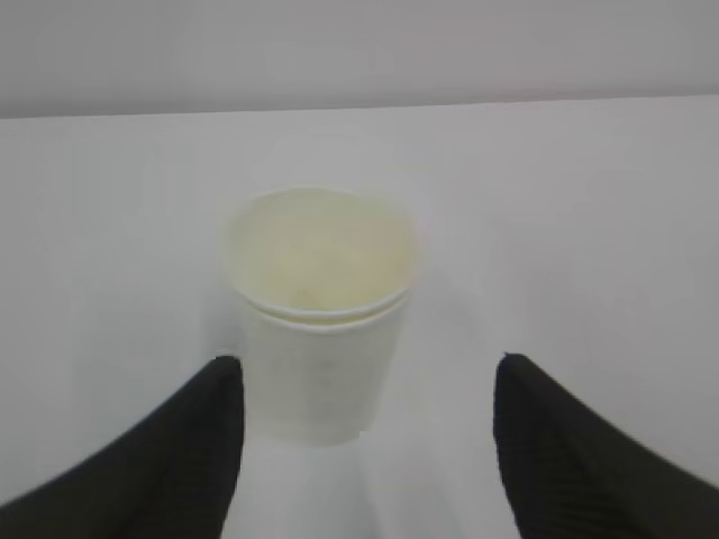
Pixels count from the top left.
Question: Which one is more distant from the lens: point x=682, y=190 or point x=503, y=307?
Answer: point x=682, y=190

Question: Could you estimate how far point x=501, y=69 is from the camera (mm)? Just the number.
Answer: 494

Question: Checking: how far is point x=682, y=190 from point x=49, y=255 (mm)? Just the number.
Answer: 405

